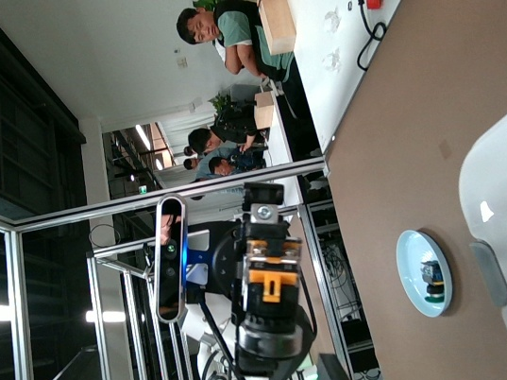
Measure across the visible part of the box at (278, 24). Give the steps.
Actual size ≈ 11.1 cm
Edge pixels: (264, 29), (292, 21)
Size in pixels = √((292 − 264)² + (29 − 21)²) = 29 px
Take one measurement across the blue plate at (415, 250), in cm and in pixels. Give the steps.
Actual size ≈ 18.5 cm
Edge pixels: (409, 230), (439, 315)
Size in pixels = √((439 − 409)² + (315 − 230)²) = 90 px
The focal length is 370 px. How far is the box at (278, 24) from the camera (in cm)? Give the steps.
Depth = focal length × actual size / size in pixels = 370 × 11.1 / 29 = 141.6 cm
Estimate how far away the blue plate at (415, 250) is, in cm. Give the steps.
Depth = focal length × actual size / size in pixels = 370 × 18.5 / 90 = 76.1 cm
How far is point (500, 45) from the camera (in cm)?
47.8
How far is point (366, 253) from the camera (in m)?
1.136
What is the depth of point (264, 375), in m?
0.309
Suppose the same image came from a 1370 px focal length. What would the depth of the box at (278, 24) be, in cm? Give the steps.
Depth = focal length × actual size / size in pixels = 1370 × 11.1 / 29 = 524.4 cm
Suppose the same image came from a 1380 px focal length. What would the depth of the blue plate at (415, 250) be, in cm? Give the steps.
Depth = focal length × actual size / size in pixels = 1380 × 18.5 / 90 = 283.7 cm
